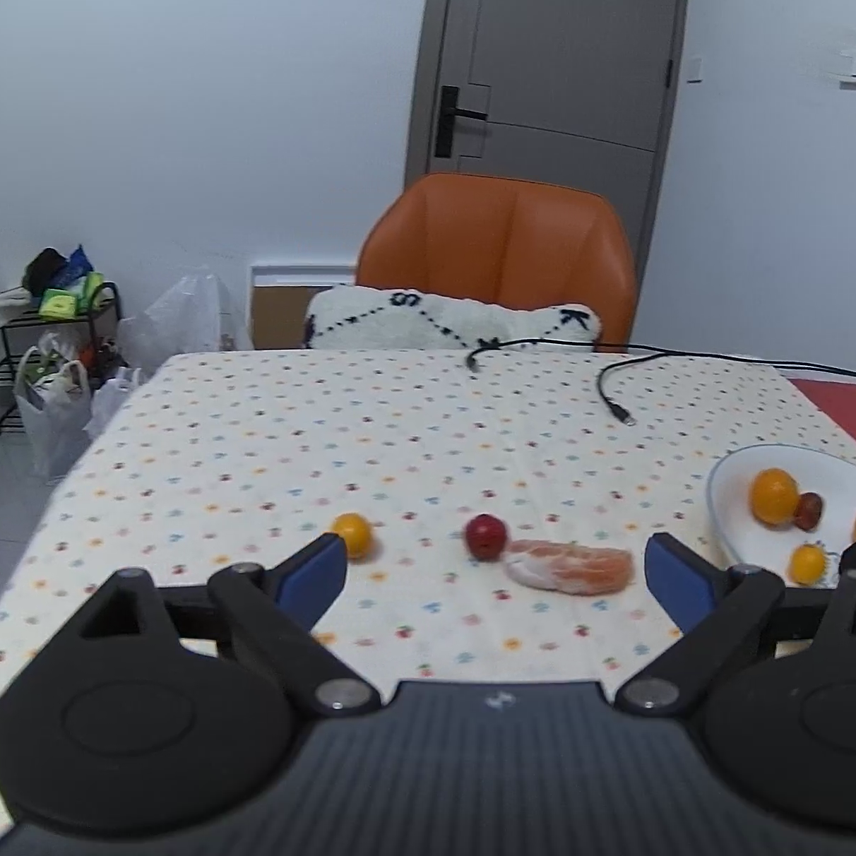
What does the red fruit at 486,535 measure across, in inches? About 0.9 inches
What is the true 3D distance from the flowery cloth at 239,455 to the red fruit at 486,535, in inches? About 7.5 inches
Work out whether the red fruit at 486,535 or the flowery cloth at 239,455 is the more distant one. The flowery cloth
